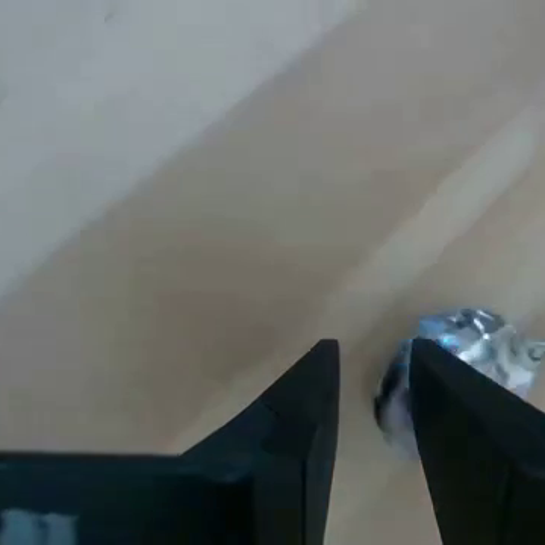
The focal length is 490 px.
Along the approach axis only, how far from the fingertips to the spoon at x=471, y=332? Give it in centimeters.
1.0 centimeters.
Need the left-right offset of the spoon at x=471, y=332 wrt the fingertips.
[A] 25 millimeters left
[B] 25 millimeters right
[B] 25 millimeters right
